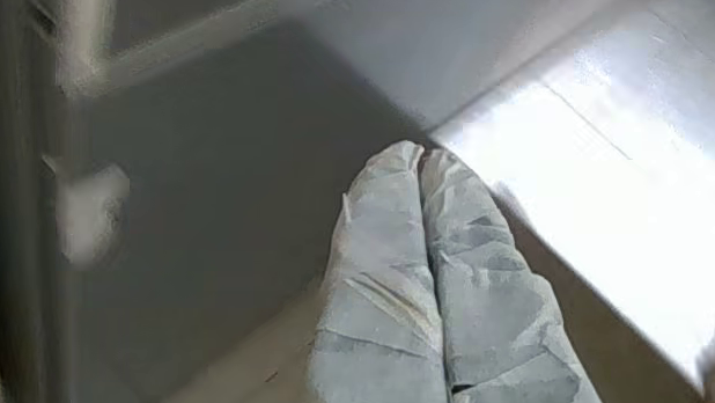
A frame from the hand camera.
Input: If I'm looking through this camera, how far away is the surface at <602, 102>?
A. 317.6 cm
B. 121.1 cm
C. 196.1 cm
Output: C
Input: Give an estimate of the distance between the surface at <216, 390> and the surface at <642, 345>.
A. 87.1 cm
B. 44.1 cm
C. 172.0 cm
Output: A
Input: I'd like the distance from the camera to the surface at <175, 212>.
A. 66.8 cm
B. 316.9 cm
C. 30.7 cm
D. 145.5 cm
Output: A
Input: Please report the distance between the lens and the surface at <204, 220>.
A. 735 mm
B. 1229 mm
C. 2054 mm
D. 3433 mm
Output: A
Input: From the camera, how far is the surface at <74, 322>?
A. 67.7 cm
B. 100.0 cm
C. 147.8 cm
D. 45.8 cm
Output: A
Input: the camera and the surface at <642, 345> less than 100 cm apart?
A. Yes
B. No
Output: B
